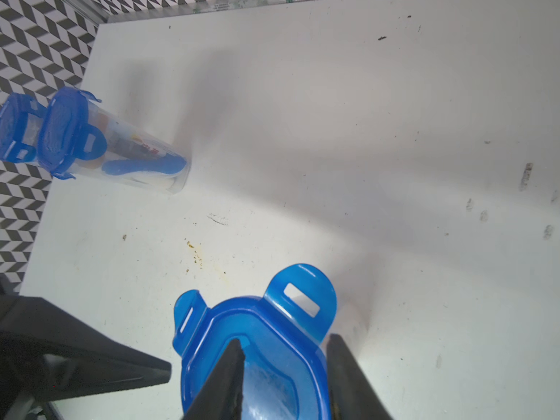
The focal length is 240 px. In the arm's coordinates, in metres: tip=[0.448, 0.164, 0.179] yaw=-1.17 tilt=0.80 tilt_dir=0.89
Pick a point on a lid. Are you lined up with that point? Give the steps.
Lid: at (265, 343)
Going straight down, the gripper lands at: (286, 342)
Gap right in the image ≈ -0.010 m
Gap up in the image ≈ -0.001 m
Image right, in the arm's axes = (cos(yaw), sin(yaw)) = (cos(-1.17), sin(-1.17)) = (0.390, -0.921)
Image up, in the arm's axes = (-sin(yaw), cos(yaw)) = (0.921, 0.390)
Move = gap right × image right + gap up × image up = -0.010 × (0.390, -0.921) + (-0.001) × (0.921, 0.390) = (-0.005, 0.009) m
Goal = tip + move = (0.448, 0.164) + (-0.005, 0.009) = (0.443, 0.173) m
Distance to move = √((-0.005)² + 0.009²) = 0.010 m
Lined up (within 0.02 m)? 0.010 < 0.02, so yes
